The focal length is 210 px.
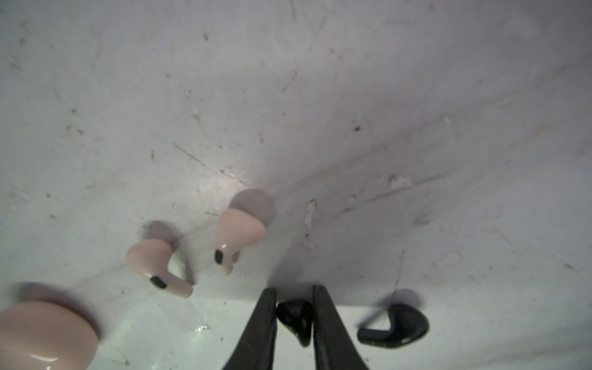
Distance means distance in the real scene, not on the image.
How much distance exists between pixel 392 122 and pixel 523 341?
126mm

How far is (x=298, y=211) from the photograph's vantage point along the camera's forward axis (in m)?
0.078

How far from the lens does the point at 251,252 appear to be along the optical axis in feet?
0.288

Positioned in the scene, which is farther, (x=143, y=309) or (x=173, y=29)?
(x=143, y=309)

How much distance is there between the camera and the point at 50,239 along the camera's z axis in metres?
0.092

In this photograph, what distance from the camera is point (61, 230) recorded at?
0.089 m

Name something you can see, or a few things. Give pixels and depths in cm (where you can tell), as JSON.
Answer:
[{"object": "closed pink case", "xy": [45, 333]}, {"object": "black earbud", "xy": [296, 320], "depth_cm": 9.1}]

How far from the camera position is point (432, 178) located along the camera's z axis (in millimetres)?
70

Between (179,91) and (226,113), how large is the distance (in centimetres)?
1.5

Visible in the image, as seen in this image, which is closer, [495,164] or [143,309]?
[495,164]

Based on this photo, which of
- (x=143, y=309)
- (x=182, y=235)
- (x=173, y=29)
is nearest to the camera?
(x=173, y=29)

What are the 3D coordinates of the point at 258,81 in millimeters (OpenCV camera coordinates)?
(-10, -27, 61)

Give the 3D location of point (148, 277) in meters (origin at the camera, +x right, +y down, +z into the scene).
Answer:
(-0.054, 0.035, 0.077)

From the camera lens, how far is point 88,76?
6.3 cm

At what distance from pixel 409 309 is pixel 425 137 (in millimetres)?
69

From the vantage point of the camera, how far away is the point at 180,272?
3.75 inches

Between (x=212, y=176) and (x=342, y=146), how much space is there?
0.046 meters

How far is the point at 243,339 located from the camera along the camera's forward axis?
65mm
